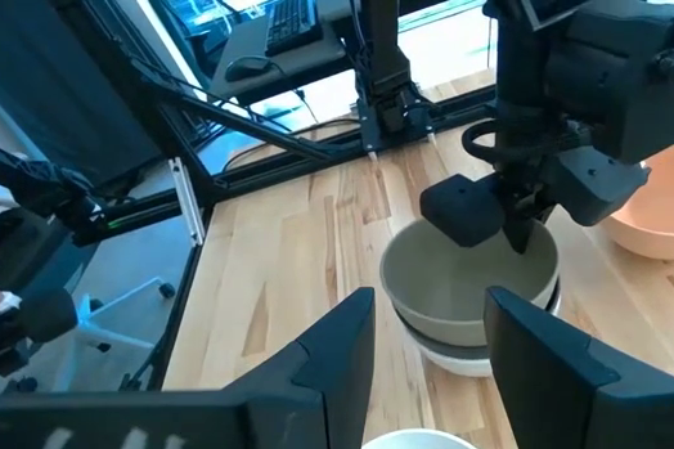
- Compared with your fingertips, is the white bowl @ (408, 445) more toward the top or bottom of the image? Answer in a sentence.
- The white bowl @ (408, 445) is closer to the bottom edge than the fingertips.
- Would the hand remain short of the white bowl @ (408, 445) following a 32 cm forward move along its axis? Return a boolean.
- False
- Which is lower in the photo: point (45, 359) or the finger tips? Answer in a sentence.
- In the photo, point (45, 359) appears lower than the finger tips.
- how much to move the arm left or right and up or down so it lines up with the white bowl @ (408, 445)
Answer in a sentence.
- Translate 0.0 cm left and 20.9 cm down.
